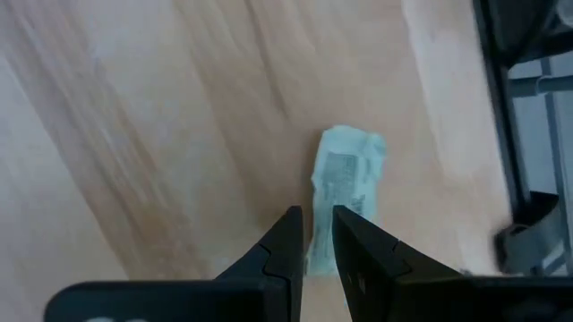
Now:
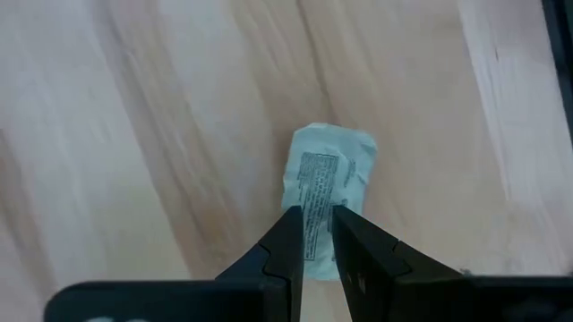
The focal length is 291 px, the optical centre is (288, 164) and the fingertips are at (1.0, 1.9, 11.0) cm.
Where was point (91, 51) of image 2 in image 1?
out of view
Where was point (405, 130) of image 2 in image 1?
[355, 115]
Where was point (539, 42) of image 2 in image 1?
[466, 28]
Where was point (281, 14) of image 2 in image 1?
out of view
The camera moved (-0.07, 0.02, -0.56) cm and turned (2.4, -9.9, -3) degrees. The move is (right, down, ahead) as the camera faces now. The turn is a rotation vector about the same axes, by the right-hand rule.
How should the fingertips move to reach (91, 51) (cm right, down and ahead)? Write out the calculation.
Match in image 1: out of view, so can't triangulate
Depth ≈ 9.3 cm
Right of the camera = (x - centre x) · depth / focal length = (91 - 288) · 9.3 / 291 = -6.3 cm
Down from the camera = (y - centre y) · depth / focal length = (51 - 164) · 9.3 / 291 = -3.6 cm
From the fingertips = (right, down, depth) - fingertips = (-6.3, -3.6, 9.3) - (1.0, 1.9, 11.0) = (-7.3, -5.5, -1.7) cm
Would the fingertips close on that exact spot? no
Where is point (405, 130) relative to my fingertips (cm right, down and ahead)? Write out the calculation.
Match in image 1: (355, 115)
Lens distortion: small
Corrected for the turn = (355, 115) rotated by (-2.4, 9.9, 3) degrees = (412, 130)
Parallax in x = 412 - 405 = 7 px, too small to triangulate
Depth ≈ 11.6 cm
Right of the camera = (x - centre x) · depth / focal length = (405 - 288) · 11.6 / 291 = 4.7 cm
Down from the camera = (y - centre y) · depth / focal length = (130 - 164) · 11.6 / 291 = -1.4 cm
From the fingertips = (right, down, depth) - fingertips = (4.7, -1.4, 11.6) - (1.0, 1.9, 11.0) = (3.7, -3.3, 0.6) cm
Would the fingertips close on that exact spot? no
